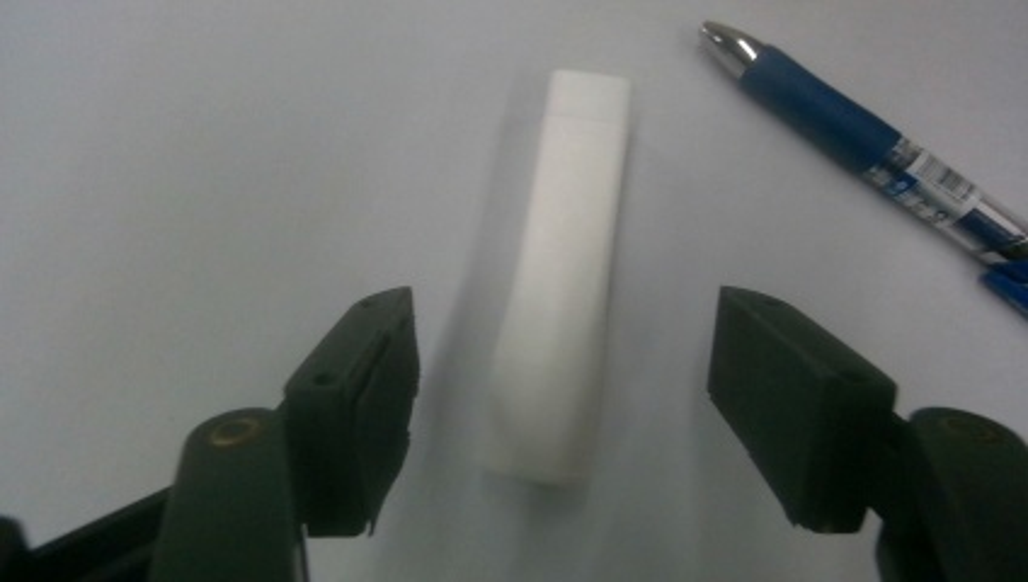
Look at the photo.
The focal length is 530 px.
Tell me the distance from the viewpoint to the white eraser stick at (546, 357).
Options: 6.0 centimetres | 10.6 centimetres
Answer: 10.6 centimetres
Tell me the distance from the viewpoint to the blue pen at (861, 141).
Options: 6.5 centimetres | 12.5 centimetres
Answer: 12.5 centimetres
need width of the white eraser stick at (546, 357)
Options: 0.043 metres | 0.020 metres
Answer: 0.020 metres
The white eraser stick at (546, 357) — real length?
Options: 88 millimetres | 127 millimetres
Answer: 88 millimetres
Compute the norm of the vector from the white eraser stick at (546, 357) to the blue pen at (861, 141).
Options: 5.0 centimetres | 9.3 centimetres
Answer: 9.3 centimetres
